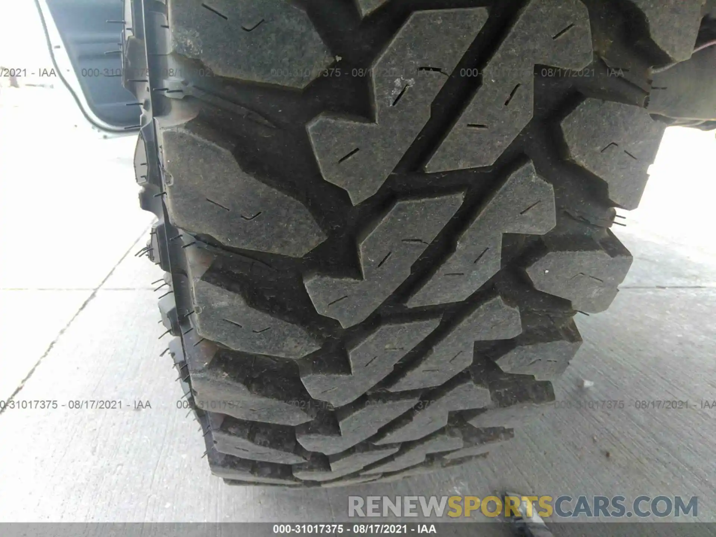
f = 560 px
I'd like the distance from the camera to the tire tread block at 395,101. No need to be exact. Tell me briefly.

The camera sees the tire tread block at 395,101 at a depth of 24 cm.

